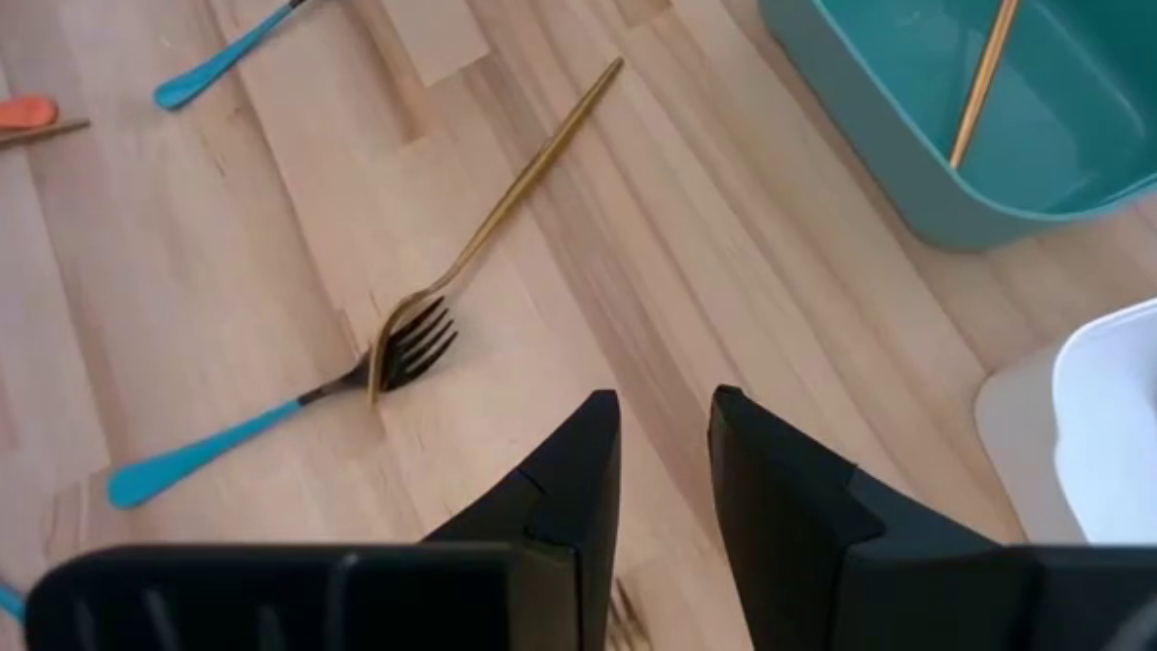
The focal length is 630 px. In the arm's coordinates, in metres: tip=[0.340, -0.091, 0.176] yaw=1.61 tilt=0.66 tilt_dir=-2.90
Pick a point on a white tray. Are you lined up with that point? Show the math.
White tray: at (1113, 427)
Going straight down, the gripper lands at: (699, 455)
Error right in the image ≈ 0.169 m
Error up in the image ≈ 0.009 m
Image right, in the arm's axes = (cos(yaw), sin(yaw)) = (cos(1.61), sin(1.61)) = (-0.039, 0.999)
Image up, in the arm's axes = (-sin(yaw), cos(yaw)) = (-0.999, -0.039)
Move = error right · image right + error up · image up = 0.169 · (-0.039, 0.999) + 0.009 · (-0.999, -0.039) = (-0.016, 0.168) m
Target = tip + move = (0.340, -0.091) + (-0.016, 0.168) = (0.324, 0.077) m
Length of the move = √((-0.016)² + 0.168²) = 0.169 m
Lined up (within 0.02 m)? 0.169 ≥ 0.02, so no
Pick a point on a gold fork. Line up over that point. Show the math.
Gold fork: at (990, 57)
Going straight down, the gripper lands at: (699, 455)
Error right in the image ≈ 0.137 m
Error up in the image ≈ 0.171 m
Image right, in the arm's axes = (cos(yaw), sin(yaw)) = (cos(1.61), sin(1.61)) = (-0.039, 0.999)
Image up, in the arm's axes = (-sin(yaw), cos(yaw)) = (-0.999, -0.039)
Move = error right · image right + error up · image up = 0.137 · (-0.039, 0.999) + 0.171 · (-0.999, -0.039) = (-0.176, 0.130) m
Target = tip + move = (0.340, -0.091) + (-0.176, 0.130) = (0.164, 0.039) m
Length of the move = √((-0.176)² + 0.130²) = 0.219 m
Lined up already (within 0.02 m)? 0.219 ≥ 0.02, so no
